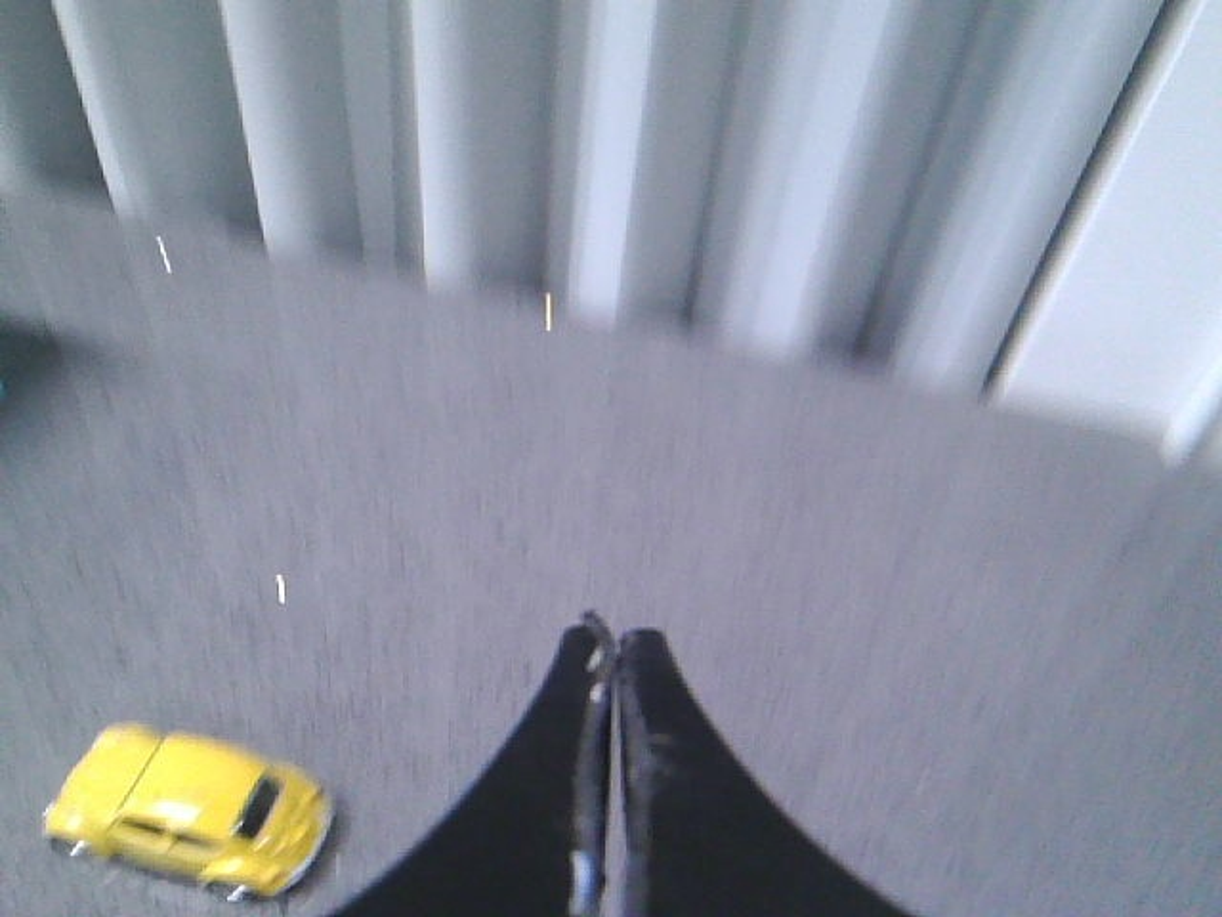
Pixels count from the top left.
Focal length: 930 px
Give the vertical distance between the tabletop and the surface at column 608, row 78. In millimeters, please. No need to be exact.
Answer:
~172mm
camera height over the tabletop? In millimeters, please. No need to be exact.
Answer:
~397mm
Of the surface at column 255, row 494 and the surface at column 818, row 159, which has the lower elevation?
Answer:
the surface at column 255, row 494
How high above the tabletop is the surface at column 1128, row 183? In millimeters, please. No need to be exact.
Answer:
~165mm
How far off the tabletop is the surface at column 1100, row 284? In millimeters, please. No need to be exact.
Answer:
~100mm
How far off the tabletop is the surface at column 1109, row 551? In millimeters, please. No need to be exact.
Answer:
~0mm
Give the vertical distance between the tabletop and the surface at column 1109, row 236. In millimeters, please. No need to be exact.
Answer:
~132mm
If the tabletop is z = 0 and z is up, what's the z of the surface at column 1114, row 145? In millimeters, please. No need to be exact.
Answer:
~181mm
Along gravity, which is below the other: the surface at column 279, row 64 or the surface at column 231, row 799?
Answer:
the surface at column 231, row 799
